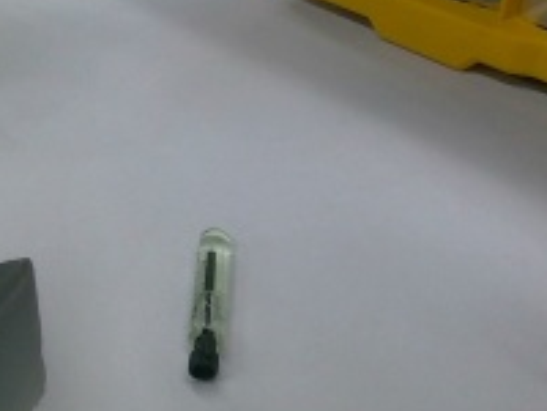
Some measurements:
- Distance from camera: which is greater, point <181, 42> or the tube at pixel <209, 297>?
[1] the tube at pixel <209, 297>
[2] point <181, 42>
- 2
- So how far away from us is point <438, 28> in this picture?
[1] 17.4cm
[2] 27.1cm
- 2
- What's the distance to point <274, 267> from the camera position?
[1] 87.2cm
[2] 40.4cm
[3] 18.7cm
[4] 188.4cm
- 3
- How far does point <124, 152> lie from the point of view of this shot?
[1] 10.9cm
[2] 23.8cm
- 2
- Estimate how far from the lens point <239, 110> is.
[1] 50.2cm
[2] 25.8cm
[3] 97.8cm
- 2
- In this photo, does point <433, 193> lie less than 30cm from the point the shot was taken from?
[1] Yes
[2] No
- 1
